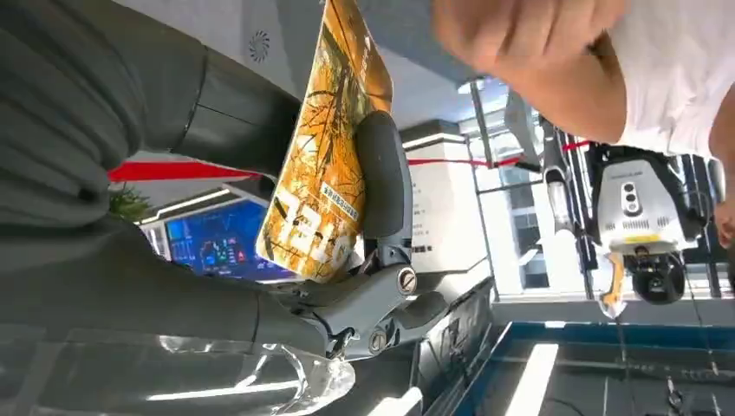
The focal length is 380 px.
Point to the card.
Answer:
(324, 164)

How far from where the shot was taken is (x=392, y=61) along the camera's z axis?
2.852 metres

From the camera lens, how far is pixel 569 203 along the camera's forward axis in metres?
1.732

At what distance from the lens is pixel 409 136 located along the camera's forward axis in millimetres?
5566

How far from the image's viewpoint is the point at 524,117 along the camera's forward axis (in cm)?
321.0

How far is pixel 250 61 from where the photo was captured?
1.175m
